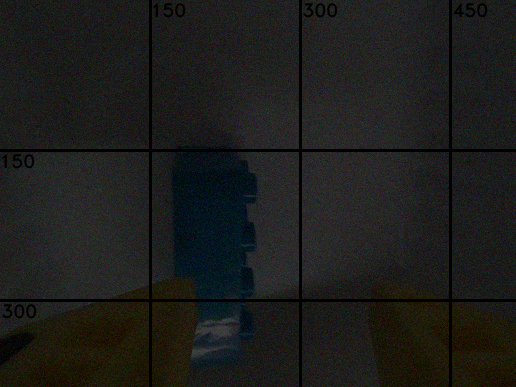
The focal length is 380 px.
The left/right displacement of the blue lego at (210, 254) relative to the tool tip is two centimetres to the left.
